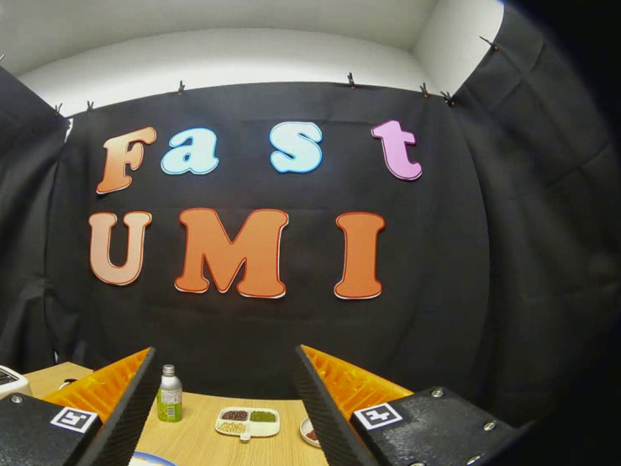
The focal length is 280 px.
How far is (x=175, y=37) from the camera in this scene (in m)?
1.463

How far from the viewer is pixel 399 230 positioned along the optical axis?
92.9cm

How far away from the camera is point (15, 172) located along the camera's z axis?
0.672 metres

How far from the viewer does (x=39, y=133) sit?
806 millimetres

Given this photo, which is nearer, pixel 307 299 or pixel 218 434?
pixel 218 434

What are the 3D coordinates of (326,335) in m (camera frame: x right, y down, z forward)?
(0.068, 0.370, 0.835)

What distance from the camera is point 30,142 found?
29.67 inches

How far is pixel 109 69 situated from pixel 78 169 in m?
1.206

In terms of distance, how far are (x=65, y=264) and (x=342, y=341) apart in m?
1.187

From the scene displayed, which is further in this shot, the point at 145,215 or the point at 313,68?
the point at 313,68

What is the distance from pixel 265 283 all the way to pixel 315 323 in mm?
220

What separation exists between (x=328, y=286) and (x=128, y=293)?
2.389 ft

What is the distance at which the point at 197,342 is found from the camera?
2.630 feet

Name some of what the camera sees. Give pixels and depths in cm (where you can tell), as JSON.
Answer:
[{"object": "small round dish", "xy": [307, 429]}, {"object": "small green-labelled bottle", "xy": [169, 395], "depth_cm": 46.6}, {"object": "wooden table", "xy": [220, 451]}, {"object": "white divided dish", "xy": [247, 421], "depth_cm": 52.1}]

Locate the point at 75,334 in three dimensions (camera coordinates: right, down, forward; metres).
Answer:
(-0.986, 0.529, 0.798)

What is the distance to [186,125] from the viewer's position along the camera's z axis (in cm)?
101.4

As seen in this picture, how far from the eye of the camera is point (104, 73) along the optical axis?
51.18 inches
